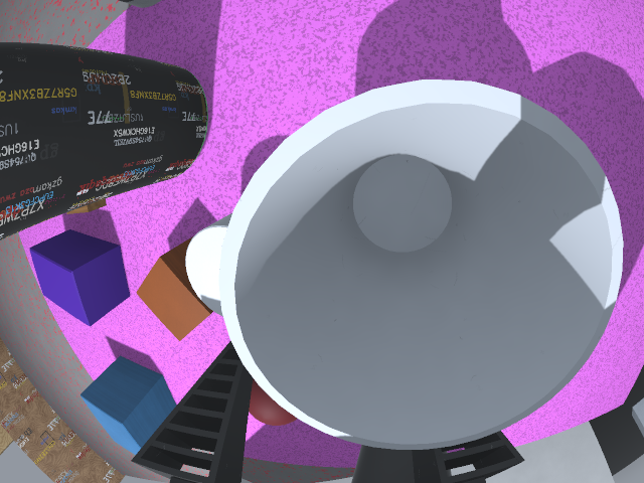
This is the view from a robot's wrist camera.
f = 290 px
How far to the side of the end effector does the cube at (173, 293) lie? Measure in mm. 77 millimeters to the left
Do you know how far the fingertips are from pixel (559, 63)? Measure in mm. approx. 178 millimeters
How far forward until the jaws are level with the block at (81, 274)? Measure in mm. approx. 12 millimeters
